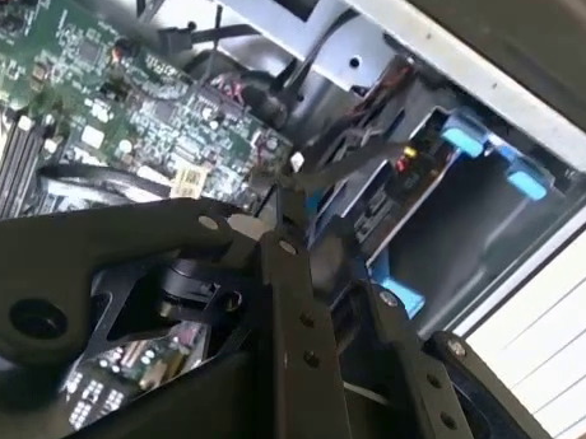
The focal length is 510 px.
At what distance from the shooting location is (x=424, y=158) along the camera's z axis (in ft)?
0.628

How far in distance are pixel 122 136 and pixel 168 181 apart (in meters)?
0.043

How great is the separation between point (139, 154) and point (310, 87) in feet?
0.416

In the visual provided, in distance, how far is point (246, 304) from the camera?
0.353ft

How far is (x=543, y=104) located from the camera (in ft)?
0.565

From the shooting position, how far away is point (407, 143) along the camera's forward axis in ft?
0.646

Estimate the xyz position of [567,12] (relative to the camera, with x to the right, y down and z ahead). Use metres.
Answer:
(0.086, -0.065, 0.160)

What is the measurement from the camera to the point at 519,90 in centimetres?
17.1

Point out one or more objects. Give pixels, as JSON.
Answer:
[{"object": "black wire", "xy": [357, 162]}]

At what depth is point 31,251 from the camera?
0.076m

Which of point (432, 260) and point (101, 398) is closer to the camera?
point (432, 260)

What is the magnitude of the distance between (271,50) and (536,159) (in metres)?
0.189

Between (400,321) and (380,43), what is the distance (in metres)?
0.159

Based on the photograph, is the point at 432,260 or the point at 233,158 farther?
the point at 233,158

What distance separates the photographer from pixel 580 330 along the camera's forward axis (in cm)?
41.3

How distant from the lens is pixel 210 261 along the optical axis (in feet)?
0.365

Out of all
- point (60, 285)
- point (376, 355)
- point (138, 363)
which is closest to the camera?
point (60, 285)

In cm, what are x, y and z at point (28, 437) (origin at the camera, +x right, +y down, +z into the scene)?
(-3.3, 2.7, 6.2)
